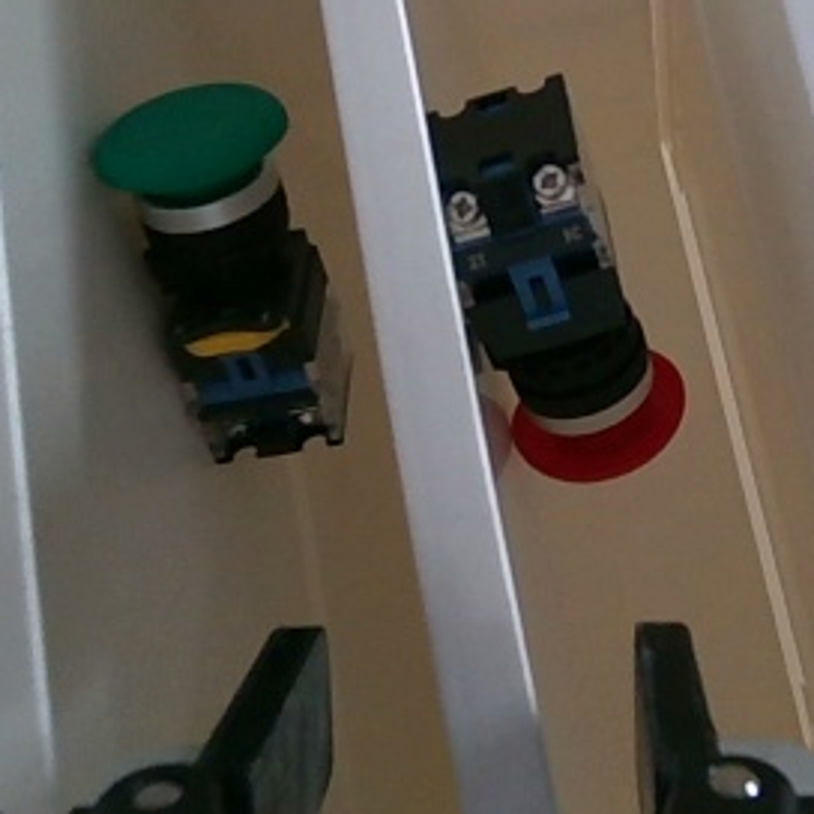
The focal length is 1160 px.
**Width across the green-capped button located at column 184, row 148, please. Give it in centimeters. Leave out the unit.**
3.5

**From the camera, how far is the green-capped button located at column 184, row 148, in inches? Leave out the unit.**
8.8

